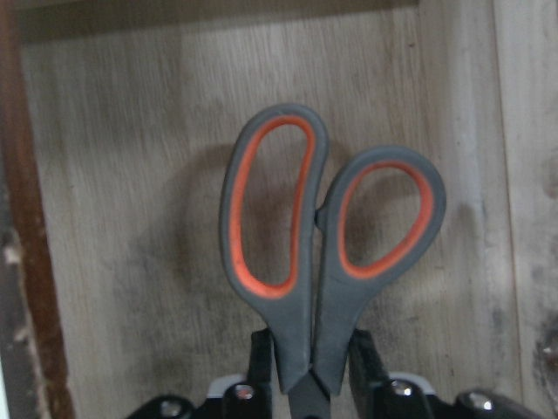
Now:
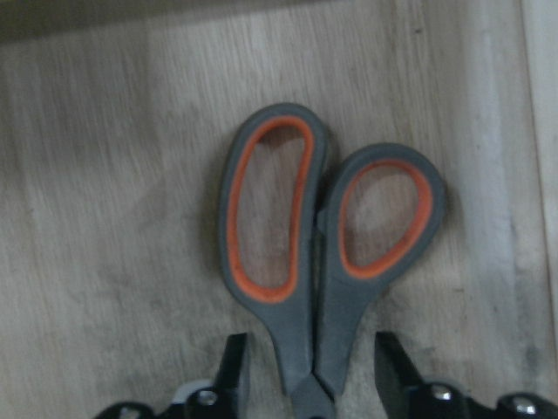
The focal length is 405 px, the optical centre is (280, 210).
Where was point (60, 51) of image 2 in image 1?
[104, 49]
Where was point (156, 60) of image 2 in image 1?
[188, 60]
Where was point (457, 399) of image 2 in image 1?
on the gripper
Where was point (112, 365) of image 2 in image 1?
[137, 325]
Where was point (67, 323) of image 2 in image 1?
[99, 287]
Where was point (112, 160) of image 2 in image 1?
[145, 145]
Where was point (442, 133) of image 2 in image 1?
[429, 133]
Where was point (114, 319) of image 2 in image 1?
[141, 284]
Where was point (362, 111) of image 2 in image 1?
[362, 111]
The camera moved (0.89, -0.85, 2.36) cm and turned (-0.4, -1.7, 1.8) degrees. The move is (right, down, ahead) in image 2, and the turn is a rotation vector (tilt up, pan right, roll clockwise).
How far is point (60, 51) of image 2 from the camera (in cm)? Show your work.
In image 1: (104, 49)
Lens distortion: small
Corrected for the turn = (104, 49) rotated by (0.4, 1.7, -1.8) degrees = (113, 53)
Shift in x = 113 − 60 = 53 px
Pixels from centre = 113 − 280 = -167 px
Depth = (focal length × move right − pixels from centre × move ahead) ÷ shift = (405 × 0.89 − (-167) × 2.36) ÷ 53 = (360.45 − (-394.12)) ÷ 53 = 754.57 ÷ 53 = 14.2 cm
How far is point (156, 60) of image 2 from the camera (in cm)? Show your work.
In image 1: (188, 60)
Lens distortion: small
Corrected for the turn = (188, 60) rotated by (0.4, 1.7, -1.8) degrees = (196, 61)
Shift in x = 196 − 156 = 40 px
Pixels from centre = 196 − 280 = -84 px
Depth = (focal length × move right − pixels from centre × move ahead) ÷ shift = (405 × 0.89 − (-84) × 2.36) ÷ 40 = (360.45 − (-198.24)) ÷ 40 = 558.69 ÷ 40 = 14.0 cm
